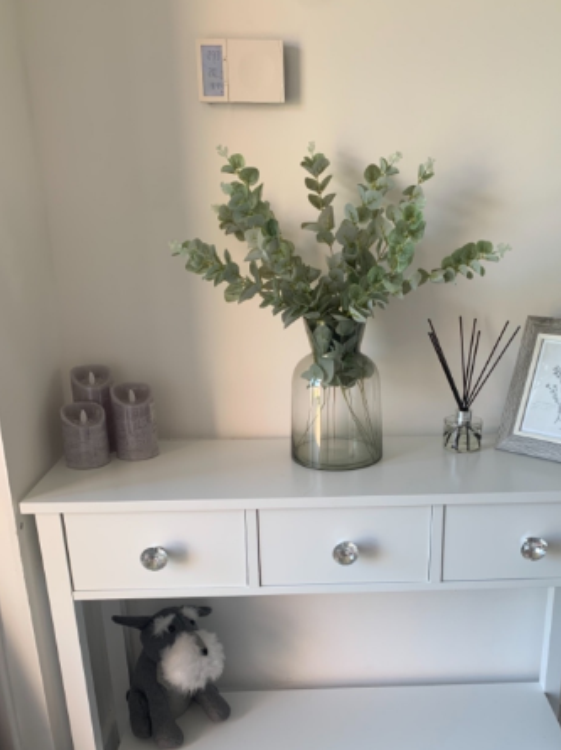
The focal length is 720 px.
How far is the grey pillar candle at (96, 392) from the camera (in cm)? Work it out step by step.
Edges: (105, 366), (110, 451)
True size ~ 16.5 cm
Apparent size = sqrt((110 - 105)**2 + (451 - 366)**2) = 85 px
Depth = focal length * true size / apparent size = 720 * 16.5 / 85 = 139.8 cm
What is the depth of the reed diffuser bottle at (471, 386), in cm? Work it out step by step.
Edges: (474, 318), (474, 451)
True size ~ 26.8 cm
Apparent size = 451 - 318 = 133 px
Depth = focal length * true size / apparent size = 720 * 26.8 / 133 = 145.1 cm
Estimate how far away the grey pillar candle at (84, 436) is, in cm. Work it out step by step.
Edges: (84, 402), (84, 469)
True size ~ 12.5 cm
Apparent size = 469 - 402 = 67 px
Depth = focal length * true size / apparent size = 720 * 12.5 / 67 = 134.3 cm
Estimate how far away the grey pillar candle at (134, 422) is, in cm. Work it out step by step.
Edges: (130, 383), (137, 461)
True size ~ 15.0 cm
Apparent size = sqrt((137 - 130)**2 + (461 - 383)**2) = 78 px
Depth = focal length * true size / apparent size = 720 * 15.0 / 78 = 138.5 cm
